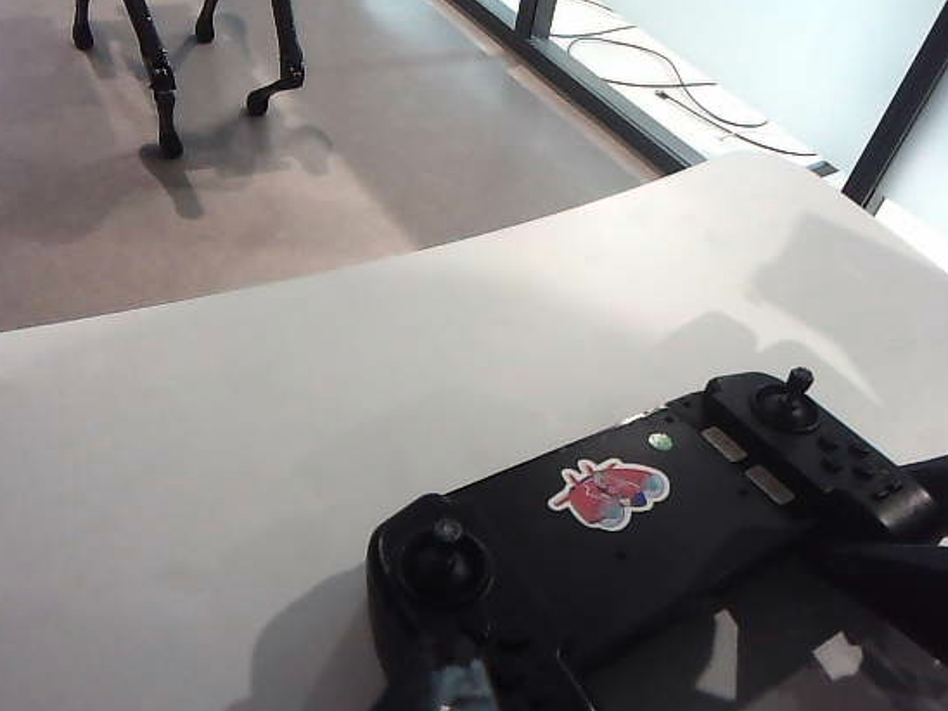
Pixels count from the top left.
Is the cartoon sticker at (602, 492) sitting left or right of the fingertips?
right
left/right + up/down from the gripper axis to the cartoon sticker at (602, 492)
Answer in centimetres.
4.1cm to the right / 11.6cm down
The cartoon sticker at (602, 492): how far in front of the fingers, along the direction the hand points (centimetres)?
around 17.7cm
